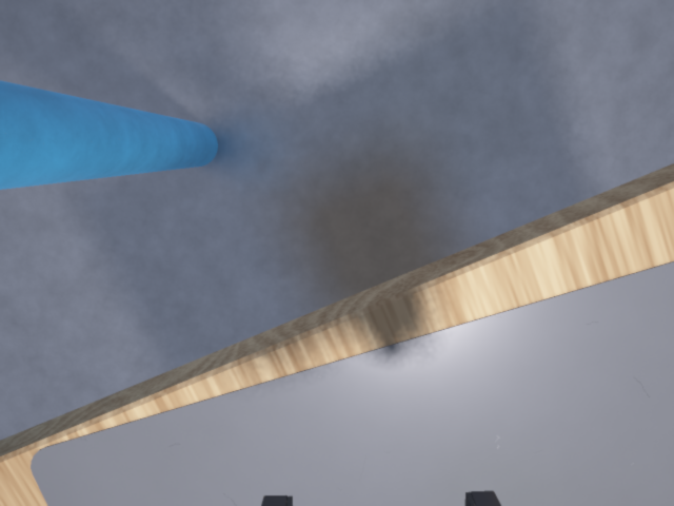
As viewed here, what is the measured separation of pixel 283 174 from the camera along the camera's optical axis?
3.433 feet

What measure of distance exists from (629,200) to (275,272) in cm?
92.0

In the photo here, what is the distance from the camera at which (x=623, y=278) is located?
21.1 centimetres

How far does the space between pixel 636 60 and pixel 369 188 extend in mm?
596

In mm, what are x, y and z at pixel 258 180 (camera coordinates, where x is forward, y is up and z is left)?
(1048, 152, 165)

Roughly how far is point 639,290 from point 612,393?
48 mm

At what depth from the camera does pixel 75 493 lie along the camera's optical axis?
23.0 cm

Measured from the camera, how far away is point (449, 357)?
0.715 ft

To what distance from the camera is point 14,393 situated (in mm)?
1140

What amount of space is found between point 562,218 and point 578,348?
0.187ft

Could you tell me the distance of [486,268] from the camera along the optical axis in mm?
211

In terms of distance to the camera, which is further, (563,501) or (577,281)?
(563,501)

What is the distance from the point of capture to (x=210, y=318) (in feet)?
3.636

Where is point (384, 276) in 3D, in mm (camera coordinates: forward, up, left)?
(1092, -52, -105)

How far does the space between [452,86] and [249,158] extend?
17.41 inches

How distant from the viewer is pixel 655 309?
214mm

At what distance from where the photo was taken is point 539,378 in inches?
8.67

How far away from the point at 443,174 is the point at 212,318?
0.595m

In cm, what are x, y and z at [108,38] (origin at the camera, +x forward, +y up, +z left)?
(99.0, 42.6, 45.3)
